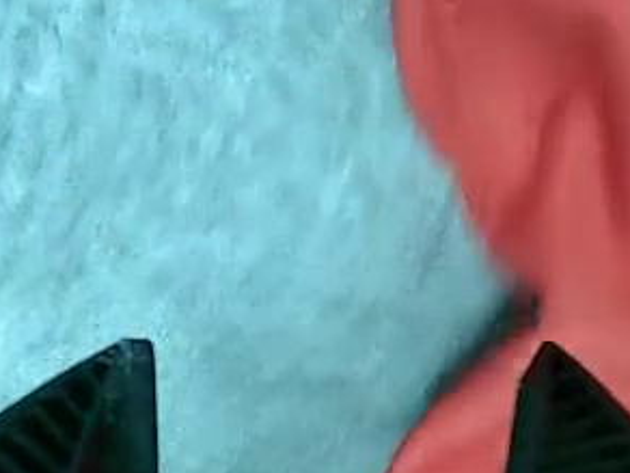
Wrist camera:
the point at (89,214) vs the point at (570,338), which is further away point at (570,338)
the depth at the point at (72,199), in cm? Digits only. 18.8
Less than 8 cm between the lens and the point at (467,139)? no
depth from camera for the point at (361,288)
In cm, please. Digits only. 20.9
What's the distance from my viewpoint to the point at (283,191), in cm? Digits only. 19.7
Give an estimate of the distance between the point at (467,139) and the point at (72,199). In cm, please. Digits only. 7.9
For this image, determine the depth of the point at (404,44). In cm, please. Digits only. 18.7
